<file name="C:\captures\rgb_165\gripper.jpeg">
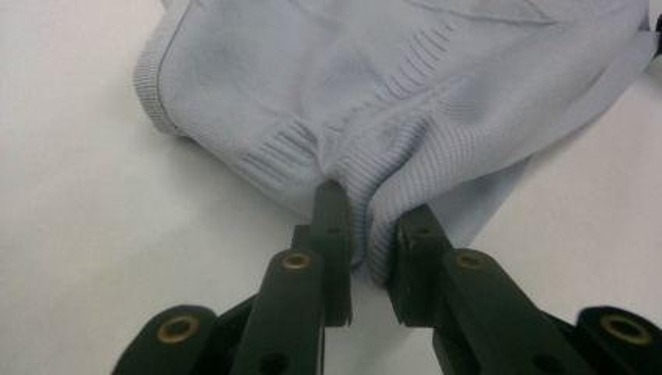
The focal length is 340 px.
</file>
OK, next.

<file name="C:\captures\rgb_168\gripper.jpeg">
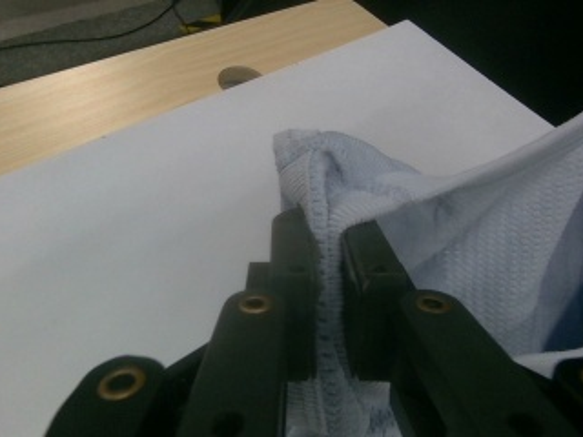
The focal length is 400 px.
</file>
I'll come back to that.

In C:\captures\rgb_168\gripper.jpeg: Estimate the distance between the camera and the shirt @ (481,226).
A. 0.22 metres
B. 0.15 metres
B. 0.15 metres
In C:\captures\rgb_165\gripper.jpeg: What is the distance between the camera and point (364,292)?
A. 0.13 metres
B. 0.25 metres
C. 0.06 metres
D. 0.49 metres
A. 0.13 metres
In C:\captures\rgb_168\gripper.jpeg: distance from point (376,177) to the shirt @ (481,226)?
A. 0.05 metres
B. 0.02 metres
A. 0.05 metres
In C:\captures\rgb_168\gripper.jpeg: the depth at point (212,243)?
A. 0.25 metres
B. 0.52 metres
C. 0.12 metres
A. 0.25 metres
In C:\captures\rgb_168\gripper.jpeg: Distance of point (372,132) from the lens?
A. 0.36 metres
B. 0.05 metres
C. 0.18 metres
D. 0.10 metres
A. 0.36 metres
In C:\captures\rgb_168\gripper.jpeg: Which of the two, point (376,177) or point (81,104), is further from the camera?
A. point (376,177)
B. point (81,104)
B. point (81,104)
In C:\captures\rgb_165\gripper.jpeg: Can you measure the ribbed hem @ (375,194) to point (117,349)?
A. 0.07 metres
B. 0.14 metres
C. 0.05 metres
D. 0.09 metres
D. 0.09 metres
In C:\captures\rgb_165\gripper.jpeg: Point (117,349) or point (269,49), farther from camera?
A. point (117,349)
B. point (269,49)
B. point (269,49)
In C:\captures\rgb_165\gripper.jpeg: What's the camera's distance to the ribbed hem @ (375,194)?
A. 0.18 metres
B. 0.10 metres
B. 0.10 metres
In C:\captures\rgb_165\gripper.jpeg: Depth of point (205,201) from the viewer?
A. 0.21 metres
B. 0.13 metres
B. 0.13 metres
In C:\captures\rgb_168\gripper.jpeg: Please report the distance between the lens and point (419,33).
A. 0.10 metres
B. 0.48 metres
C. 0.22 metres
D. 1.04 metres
B. 0.48 metres
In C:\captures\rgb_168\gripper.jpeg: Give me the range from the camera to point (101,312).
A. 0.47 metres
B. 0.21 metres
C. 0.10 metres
B. 0.21 metres
